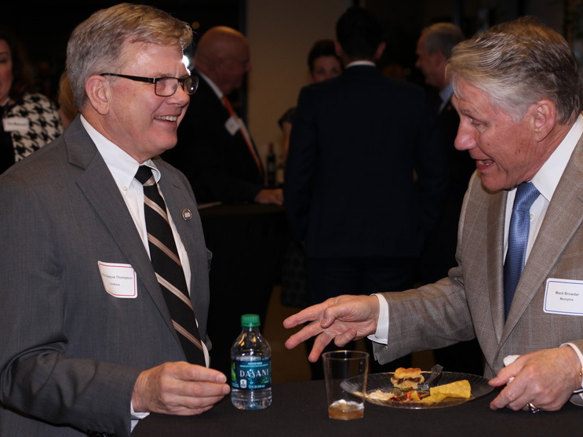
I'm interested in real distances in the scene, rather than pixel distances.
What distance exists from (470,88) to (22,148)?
2.86 metres

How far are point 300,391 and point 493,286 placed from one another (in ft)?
2.07

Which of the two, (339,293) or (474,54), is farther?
(339,293)

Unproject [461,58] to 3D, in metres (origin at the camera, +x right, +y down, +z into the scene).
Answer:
(0.45, -0.43, 2.09)

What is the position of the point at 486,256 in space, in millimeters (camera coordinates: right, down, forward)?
(551, 108, 2211)

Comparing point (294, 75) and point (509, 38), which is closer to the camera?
point (509, 38)

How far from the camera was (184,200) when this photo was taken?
2.39m

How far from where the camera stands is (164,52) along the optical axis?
216 cm

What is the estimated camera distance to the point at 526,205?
2.14 metres

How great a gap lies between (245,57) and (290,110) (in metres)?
1.00

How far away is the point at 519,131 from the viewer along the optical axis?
208 centimetres

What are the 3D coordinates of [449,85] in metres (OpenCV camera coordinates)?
(0.95, -0.80, 4.74)

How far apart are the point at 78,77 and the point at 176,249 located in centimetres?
54

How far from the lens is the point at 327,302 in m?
2.11

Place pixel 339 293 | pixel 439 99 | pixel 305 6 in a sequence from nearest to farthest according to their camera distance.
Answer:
pixel 339 293
pixel 439 99
pixel 305 6

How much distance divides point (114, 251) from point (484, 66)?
106 cm

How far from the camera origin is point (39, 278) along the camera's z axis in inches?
71.9

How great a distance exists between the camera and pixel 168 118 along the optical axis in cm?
222

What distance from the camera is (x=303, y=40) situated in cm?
919

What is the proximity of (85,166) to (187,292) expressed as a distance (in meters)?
0.43

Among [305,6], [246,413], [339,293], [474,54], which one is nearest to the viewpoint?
[246,413]

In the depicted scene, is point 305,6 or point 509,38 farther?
point 305,6

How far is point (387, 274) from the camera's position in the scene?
4321 millimetres
